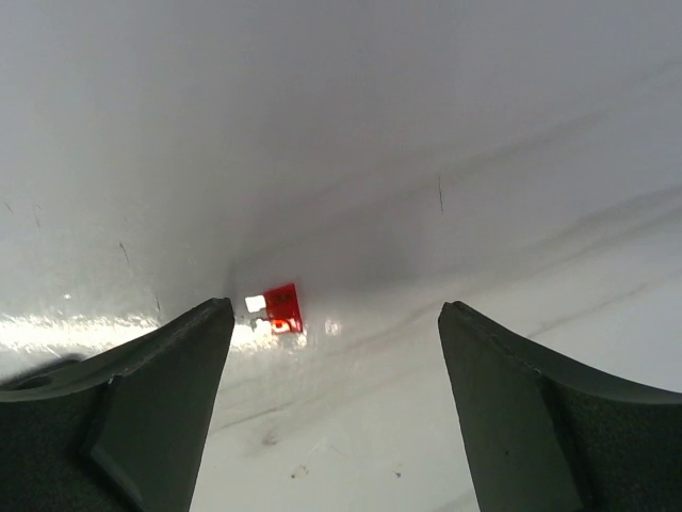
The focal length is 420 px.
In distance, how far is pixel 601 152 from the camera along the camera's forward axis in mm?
163

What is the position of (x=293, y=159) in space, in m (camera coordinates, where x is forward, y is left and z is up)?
(0.139, 0.017, 0.033)

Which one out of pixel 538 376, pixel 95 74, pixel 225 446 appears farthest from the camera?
pixel 225 446

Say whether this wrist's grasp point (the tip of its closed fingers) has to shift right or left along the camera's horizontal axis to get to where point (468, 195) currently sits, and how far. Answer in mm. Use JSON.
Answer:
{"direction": "right", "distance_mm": 52}

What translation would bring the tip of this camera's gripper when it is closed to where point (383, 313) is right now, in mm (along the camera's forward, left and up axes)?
(17, -21, -4)

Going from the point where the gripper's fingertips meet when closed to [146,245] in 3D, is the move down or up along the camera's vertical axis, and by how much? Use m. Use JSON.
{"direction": "up", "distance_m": 0.022}

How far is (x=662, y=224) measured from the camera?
182 millimetres

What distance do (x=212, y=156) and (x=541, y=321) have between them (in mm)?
152

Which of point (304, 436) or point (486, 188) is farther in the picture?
point (304, 436)

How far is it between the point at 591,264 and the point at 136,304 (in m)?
0.184

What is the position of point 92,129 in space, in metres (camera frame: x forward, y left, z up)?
(0.124, 0.075, 0.039)

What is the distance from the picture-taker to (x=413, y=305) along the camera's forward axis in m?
0.168

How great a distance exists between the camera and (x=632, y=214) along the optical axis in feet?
0.580

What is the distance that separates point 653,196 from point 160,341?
0.646 ft

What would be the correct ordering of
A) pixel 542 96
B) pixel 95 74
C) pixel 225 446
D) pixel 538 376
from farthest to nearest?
pixel 225 446 > pixel 542 96 > pixel 95 74 > pixel 538 376

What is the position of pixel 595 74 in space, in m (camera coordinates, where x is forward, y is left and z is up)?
(0.152, -0.092, 0.068)

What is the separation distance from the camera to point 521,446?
86 mm

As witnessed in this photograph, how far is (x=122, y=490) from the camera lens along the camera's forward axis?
0.251 feet

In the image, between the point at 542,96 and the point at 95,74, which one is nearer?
the point at 95,74

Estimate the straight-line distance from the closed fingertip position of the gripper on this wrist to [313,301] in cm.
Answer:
1.1

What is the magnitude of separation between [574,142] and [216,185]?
13.4 centimetres

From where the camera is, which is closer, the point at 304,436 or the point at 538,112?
the point at 538,112

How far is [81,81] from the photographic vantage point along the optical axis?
0.119m

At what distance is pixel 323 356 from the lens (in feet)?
0.548

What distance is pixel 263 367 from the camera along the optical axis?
163 mm

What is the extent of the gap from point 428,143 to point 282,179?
53mm

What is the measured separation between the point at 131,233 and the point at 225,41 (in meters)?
0.067
